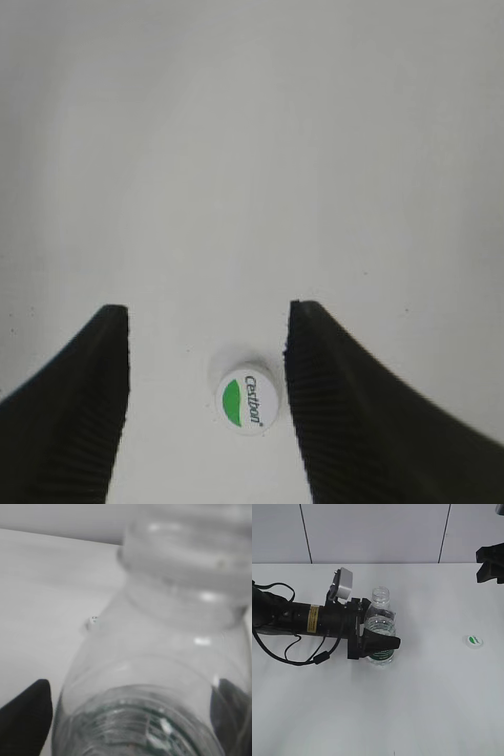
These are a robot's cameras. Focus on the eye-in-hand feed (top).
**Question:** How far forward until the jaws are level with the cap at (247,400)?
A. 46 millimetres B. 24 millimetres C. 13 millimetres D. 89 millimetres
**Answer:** D

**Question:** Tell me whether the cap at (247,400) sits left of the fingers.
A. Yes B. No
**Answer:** B

